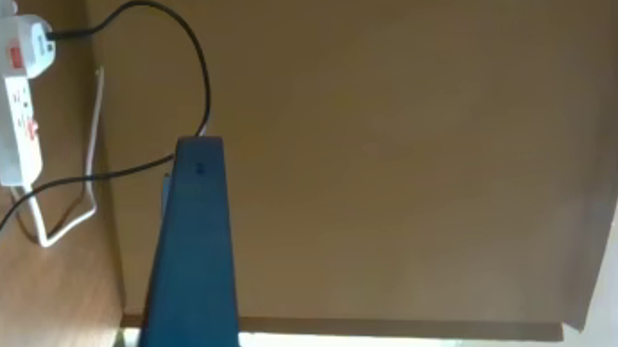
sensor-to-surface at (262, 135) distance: 90.7 cm
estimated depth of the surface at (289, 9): 84.8 cm
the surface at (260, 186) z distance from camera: 93.6 cm
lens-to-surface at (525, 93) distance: 91.9 cm
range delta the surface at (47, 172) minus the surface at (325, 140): -28.9 cm
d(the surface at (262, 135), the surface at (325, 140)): 9.6 cm
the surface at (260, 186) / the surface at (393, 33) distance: 29.8 cm
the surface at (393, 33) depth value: 87.2 cm
